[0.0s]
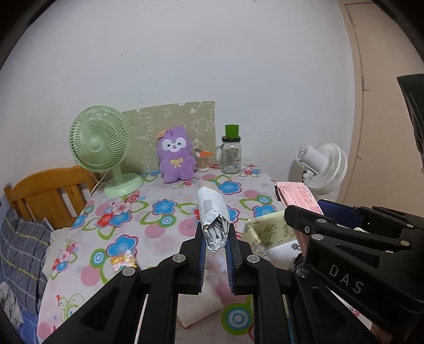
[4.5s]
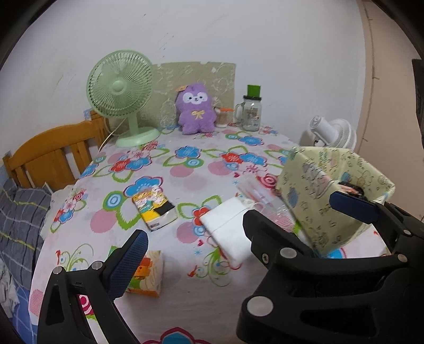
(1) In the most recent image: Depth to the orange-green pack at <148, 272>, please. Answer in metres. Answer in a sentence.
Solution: The camera depth at the orange-green pack at <148, 272> is 0.150 meters.
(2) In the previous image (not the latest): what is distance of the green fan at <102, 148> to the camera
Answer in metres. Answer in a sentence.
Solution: The camera depth at the green fan at <102, 148> is 0.395 meters.
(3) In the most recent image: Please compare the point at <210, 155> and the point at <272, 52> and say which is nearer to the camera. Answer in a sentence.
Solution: Between the point at <210, 155> and the point at <272, 52>, the lens is nearest to the point at <210, 155>.
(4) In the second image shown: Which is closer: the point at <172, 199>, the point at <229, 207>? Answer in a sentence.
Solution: Checking the point at <172, 199> against the point at <229, 207>, the one with less depth is the point at <229, 207>.
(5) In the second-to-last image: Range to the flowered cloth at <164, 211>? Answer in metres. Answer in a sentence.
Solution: The estimated depth of the flowered cloth at <164, 211> from the camera is 0.439 meters.
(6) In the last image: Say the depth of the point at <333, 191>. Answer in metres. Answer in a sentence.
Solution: The z-distance from the camera to the point at <333, 191> is 0.159 meters.
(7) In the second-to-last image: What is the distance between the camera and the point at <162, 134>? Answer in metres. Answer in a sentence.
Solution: By my estimate, the point at <162, 134> is 0.607 meters from the camera.
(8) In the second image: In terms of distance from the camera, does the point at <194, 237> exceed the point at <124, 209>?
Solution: nope
